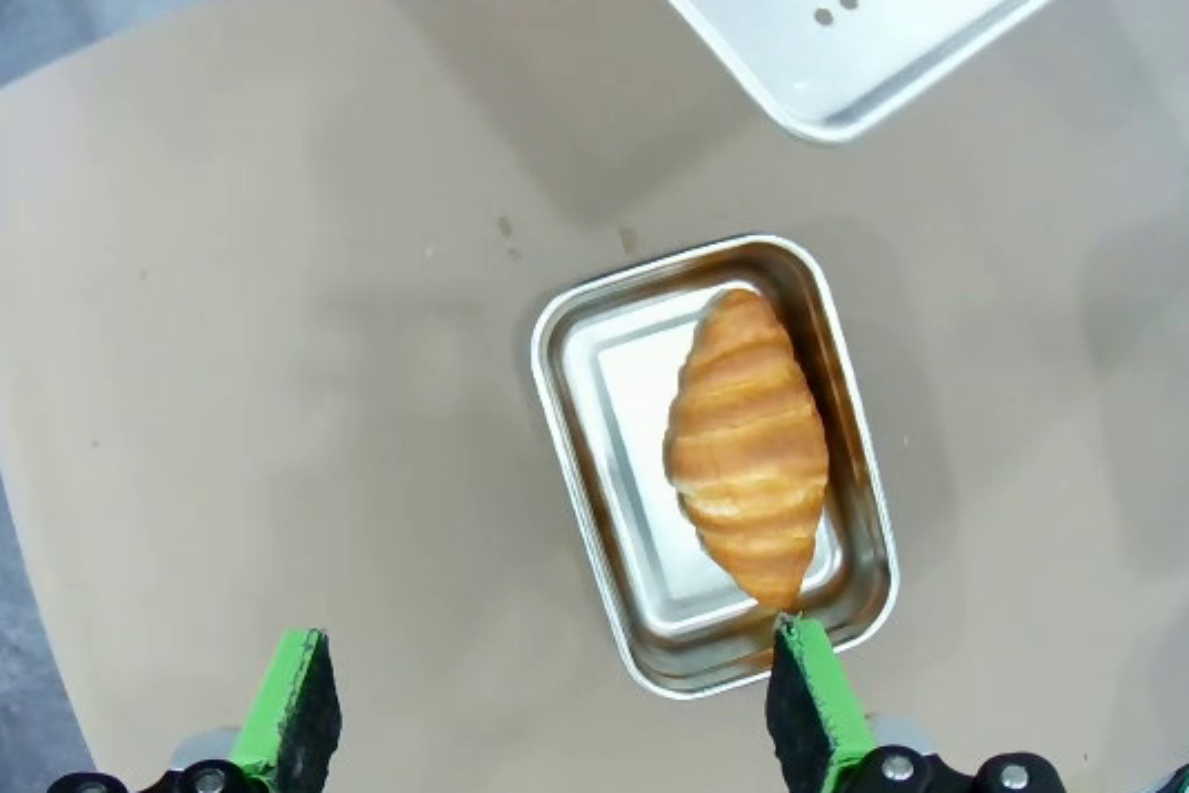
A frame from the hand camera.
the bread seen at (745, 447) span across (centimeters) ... 7.1
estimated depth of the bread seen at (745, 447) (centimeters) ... 33.0
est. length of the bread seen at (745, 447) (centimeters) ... 12.1
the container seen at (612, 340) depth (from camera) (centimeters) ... 36.8
